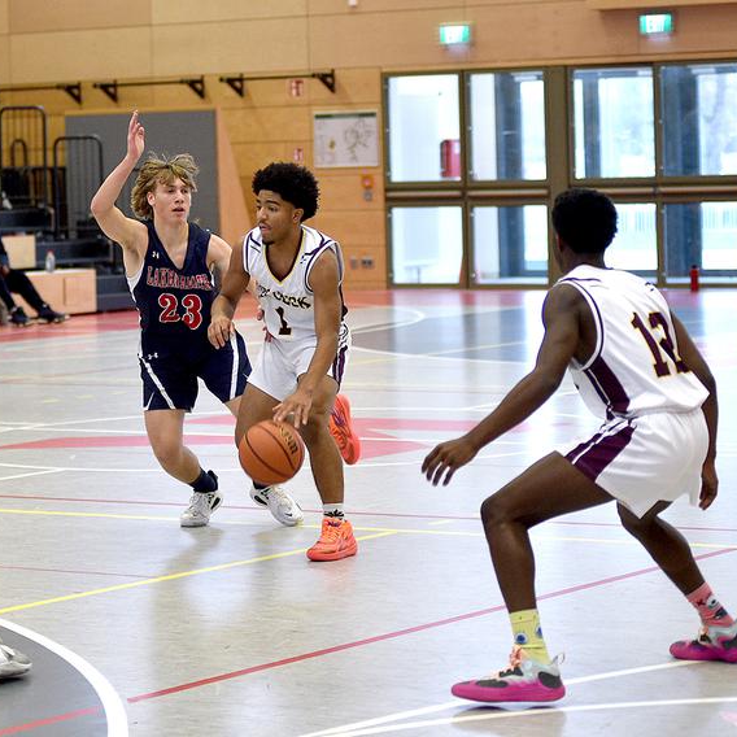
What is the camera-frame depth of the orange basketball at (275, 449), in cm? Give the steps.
Opposite edges: (238, 452), (305, 452)
Real size across the view ~ 27.3 cm
Size in pixels = 305 - 238 = 67 px
Focal length ~ 1770 px
Distance from the camera = focal length * real size / size in pixels = 1770 * 27.3 / 67 = 721.2 cm
